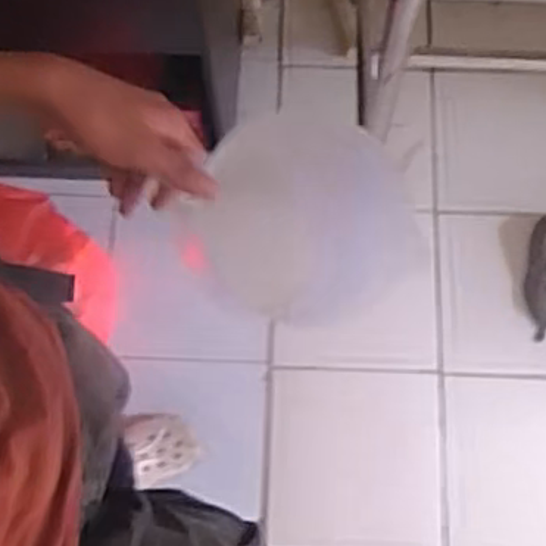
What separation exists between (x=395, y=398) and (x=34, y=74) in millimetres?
1143

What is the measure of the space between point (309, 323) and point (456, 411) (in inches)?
11.99

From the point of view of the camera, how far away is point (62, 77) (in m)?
0.540

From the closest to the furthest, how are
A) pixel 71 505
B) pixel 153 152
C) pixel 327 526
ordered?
pixel 153 152 → pixel 71 505 → pixel 327 526

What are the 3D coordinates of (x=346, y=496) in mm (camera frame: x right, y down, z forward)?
(127, 378, 1526)

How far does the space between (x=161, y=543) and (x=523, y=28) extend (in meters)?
1.056

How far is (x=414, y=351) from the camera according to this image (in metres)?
1.573

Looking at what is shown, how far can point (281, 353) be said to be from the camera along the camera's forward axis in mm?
1583

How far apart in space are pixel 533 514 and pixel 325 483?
0.355 meters

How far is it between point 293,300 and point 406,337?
221 millimetres

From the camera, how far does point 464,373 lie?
1.558 m

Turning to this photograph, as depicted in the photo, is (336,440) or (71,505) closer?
(71,505)

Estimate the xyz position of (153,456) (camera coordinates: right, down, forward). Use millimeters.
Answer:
(-197, 300, 1474)

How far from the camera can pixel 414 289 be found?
161.3 cm

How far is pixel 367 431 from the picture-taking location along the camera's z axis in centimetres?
155.3

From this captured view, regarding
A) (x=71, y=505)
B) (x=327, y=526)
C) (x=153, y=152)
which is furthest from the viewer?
(x=327, y=526)

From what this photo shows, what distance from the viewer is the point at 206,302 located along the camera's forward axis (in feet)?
5.321

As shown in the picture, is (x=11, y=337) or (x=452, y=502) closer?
(x=11, y=337)

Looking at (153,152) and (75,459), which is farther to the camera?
(75,459)

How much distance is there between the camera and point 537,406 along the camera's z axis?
1546mm

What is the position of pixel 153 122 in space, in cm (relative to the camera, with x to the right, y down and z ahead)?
(-8.0, -10.2, 57.3)

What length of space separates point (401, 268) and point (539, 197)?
29.4 centimetres

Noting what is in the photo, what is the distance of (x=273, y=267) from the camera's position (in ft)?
5.415
